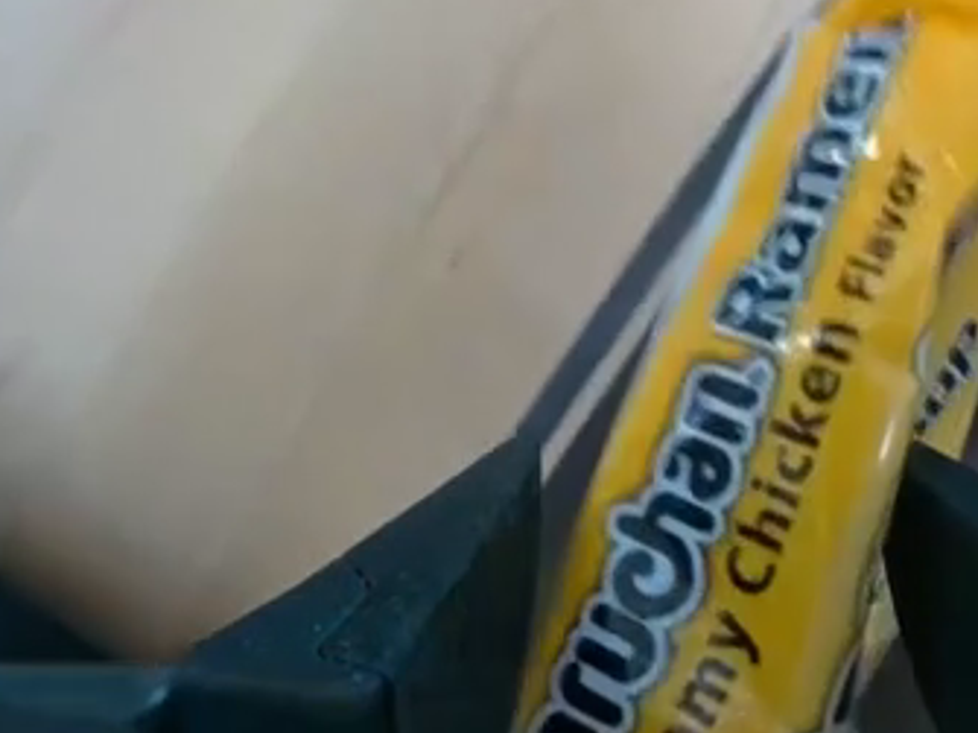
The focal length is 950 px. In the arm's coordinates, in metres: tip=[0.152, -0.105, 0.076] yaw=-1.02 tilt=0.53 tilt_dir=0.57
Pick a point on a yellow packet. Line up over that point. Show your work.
Yellow packet: at (801, 433)
Spot straight below the gripper: (705, 475)
Gap right in the picture: about 0.007 m
Gap up in the picture: about 0.004 m
Picture right, in the arm's axes = (cos(yaw), sin(yaw)) = (cos(-1.02), sin(-1.02)) = (0.523, -0.852)
Picture up, in the arm's axes = (-sin(yaw), cos(yaw)) = (0.852, 0.523)
Move = gap right * picture right + gap up * picture up = 0.007 * (0.523, -0.852) + 0.004 * (0.852, 0.523) = (0.007, -0.004) m
Target = tip + move = (0.152, -0.105) + (0.007, -0.004) = (0.159, -0.109) m
Distance to move = sqrt(0.007^2 + (-0.004)^2) = 0.008 m
Already lined up (within 0.02 m)? 0.008 < 0.02, so yes
